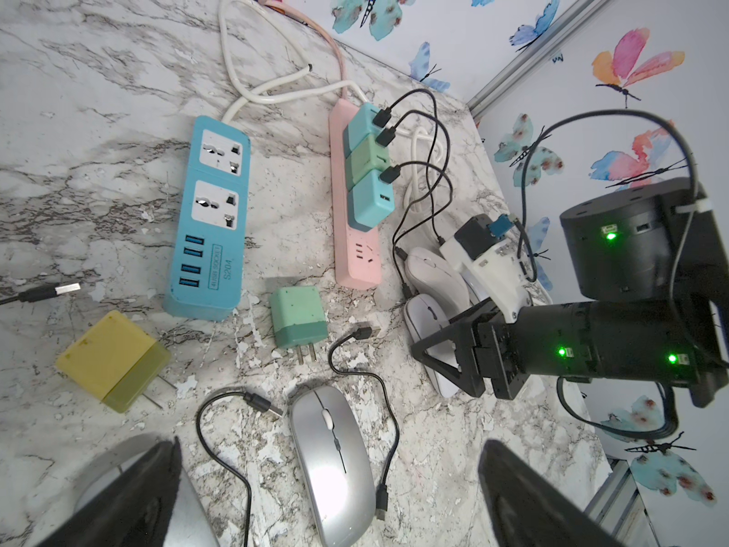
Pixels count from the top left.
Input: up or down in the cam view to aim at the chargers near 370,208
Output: up
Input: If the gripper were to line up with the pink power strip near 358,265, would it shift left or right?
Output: right
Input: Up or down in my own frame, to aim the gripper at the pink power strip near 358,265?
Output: down
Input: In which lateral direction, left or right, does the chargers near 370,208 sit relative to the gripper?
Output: right
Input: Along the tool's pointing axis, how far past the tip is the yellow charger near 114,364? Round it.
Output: 8 cm
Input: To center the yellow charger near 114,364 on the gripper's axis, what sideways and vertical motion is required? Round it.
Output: left: 12 cm, down: 4 cm
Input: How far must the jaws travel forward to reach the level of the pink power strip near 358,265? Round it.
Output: 22 cm
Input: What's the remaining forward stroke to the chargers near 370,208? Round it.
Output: 23 cm
